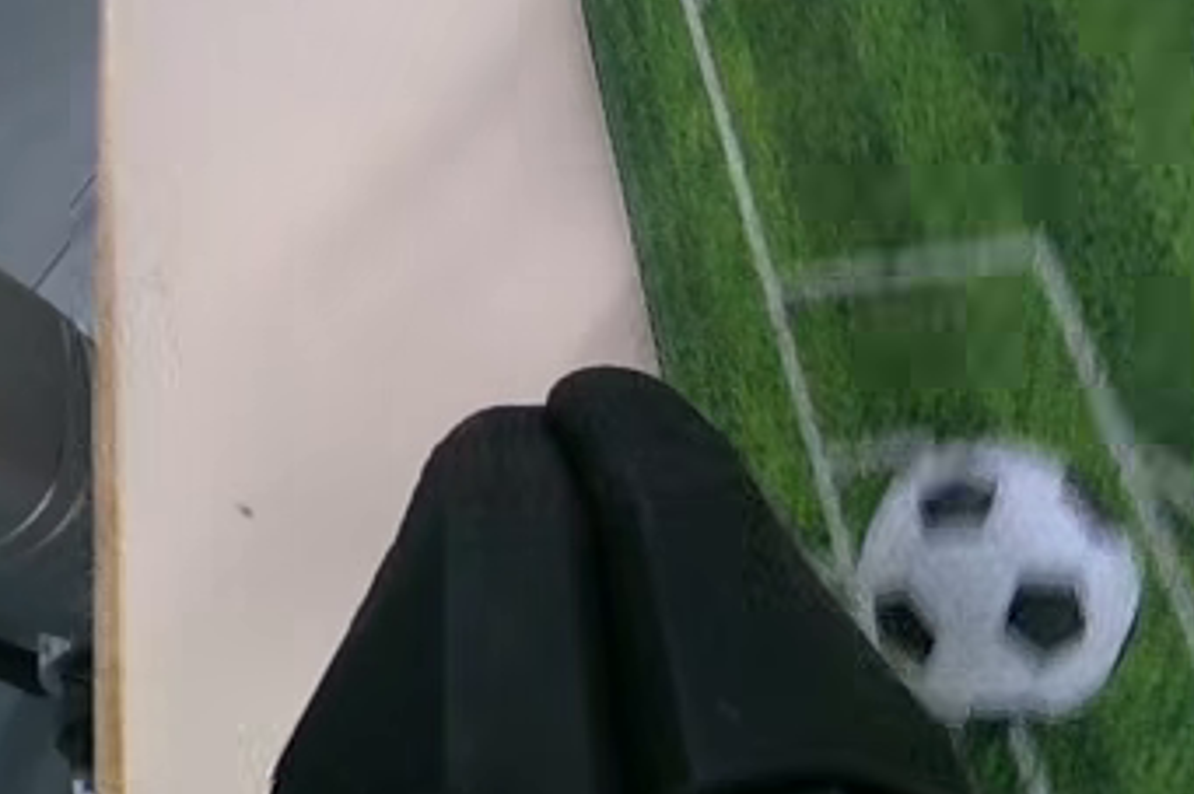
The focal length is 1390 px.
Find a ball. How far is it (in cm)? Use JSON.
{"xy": [999, 582], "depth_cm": 12.7}
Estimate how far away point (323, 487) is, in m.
0.14
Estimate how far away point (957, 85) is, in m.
0.16
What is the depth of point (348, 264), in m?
0.15
